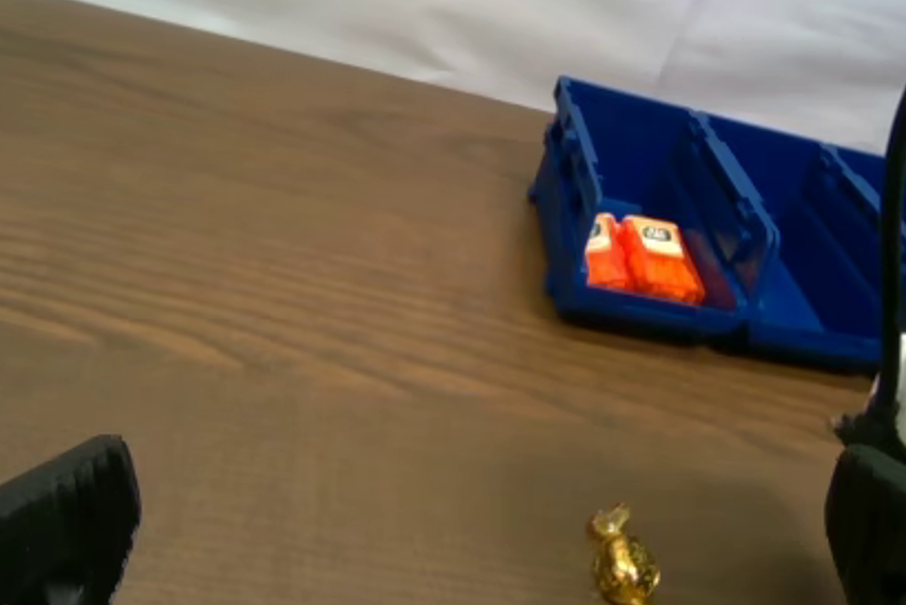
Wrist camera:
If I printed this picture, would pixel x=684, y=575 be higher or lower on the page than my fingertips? lower
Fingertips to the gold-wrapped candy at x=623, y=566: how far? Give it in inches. 8.0 inches
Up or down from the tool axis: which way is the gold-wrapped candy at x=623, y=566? down
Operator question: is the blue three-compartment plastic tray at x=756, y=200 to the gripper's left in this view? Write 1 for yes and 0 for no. 0
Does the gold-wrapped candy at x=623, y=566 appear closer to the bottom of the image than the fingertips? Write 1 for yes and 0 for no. 1
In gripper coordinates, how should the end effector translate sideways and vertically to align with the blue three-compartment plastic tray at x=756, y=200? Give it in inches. right 5.4 inches; down 3.5 inches
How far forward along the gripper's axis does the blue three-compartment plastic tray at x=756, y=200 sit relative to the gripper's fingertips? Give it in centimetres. 29.3 centimetres
